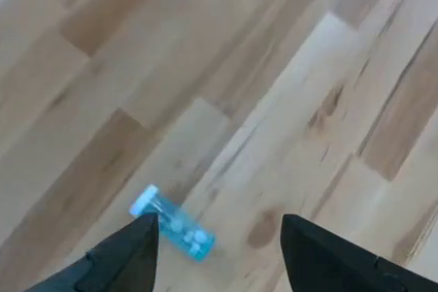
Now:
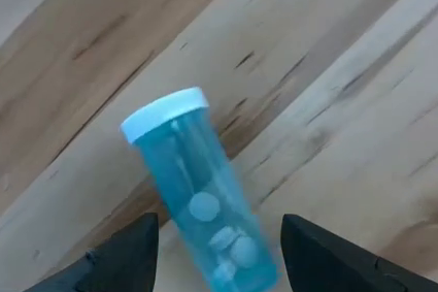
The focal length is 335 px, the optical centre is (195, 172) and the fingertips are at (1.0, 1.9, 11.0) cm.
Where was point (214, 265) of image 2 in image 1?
[189, 247]
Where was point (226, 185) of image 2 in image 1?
[181, 217]
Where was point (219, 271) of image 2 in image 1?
[192, 249]
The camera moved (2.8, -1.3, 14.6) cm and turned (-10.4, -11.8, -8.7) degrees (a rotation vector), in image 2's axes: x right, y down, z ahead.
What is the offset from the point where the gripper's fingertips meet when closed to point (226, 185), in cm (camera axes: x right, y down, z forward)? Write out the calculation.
In image 1: (181, 217)
Lens distortion: small, but the point shifts too little to triangulate reliably
Depth ≈ 10.5 cm
Right of the camera = (x − centre x) × depth ÷ focal length = (226 − 195) × 10.5 ÷ 335 = 1.0 cm
Down from the camera = (y − centre y) × depth ÷ focal length = (185 − 172) × 10.5 ÷ 335 = 0.4 cm
Offset = (right, down, depth) − fingertips = (1.0, 0.4, 10.5) − (1.0, 1.9, 11.0) = (0.0, -1.5, -0.5) cm
Between the fingers? maybe
